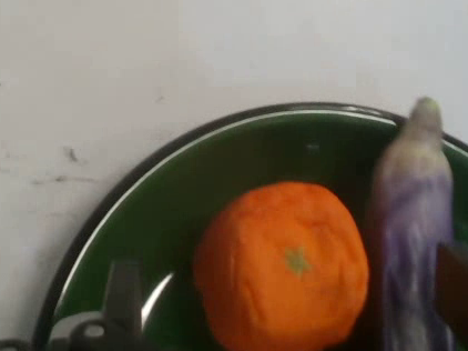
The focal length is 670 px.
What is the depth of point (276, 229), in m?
0.230
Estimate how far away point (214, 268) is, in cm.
23.7
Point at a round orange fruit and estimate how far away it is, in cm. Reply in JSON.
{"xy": [284, 268], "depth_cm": 22.6}
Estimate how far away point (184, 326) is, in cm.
26.0
